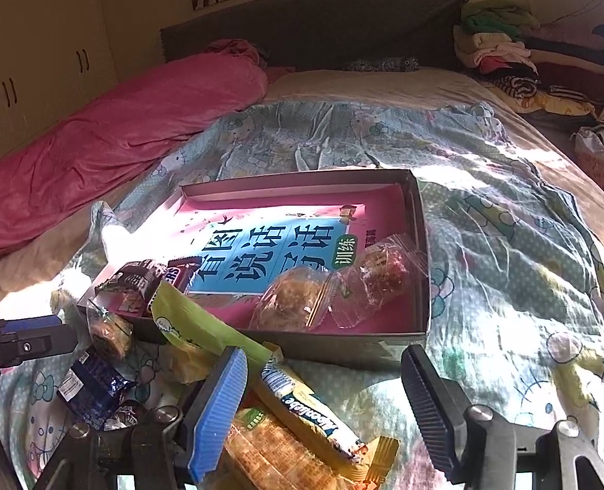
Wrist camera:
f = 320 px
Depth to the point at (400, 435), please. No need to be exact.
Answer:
14 cm
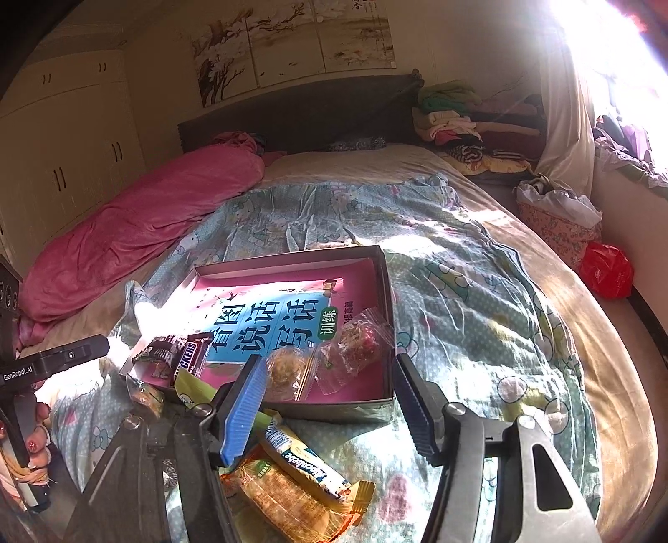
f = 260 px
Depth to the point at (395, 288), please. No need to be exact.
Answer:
31 cm
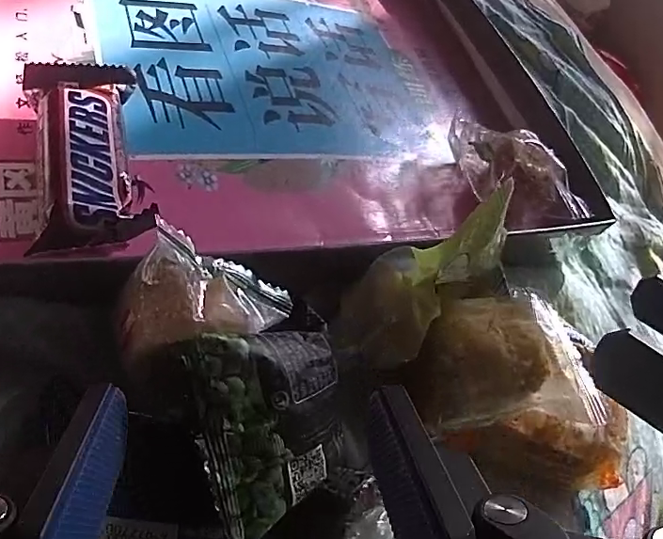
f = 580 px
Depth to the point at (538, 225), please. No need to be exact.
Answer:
26 cm
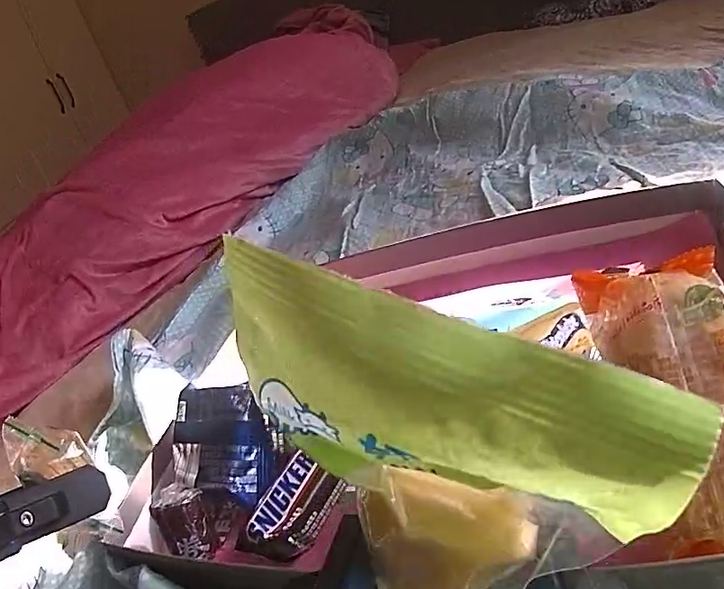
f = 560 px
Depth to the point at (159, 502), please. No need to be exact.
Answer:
22 cm
